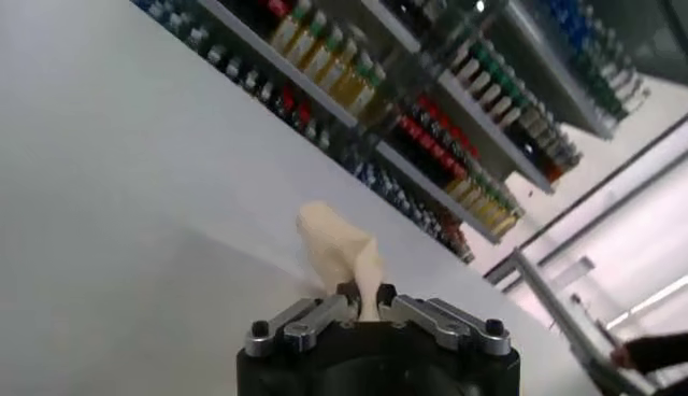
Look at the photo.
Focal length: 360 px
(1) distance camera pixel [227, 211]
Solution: Approx. 29.9cm.
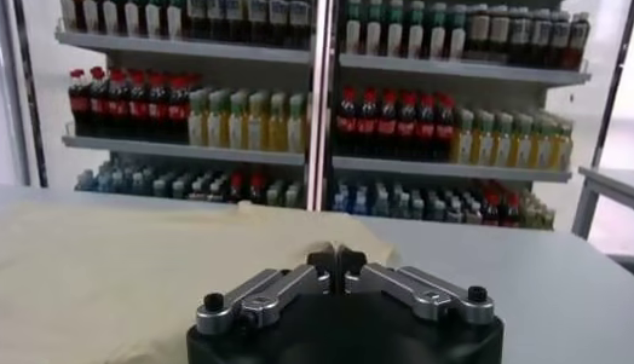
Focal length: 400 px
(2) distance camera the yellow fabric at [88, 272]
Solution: Approx. 44.8cm.
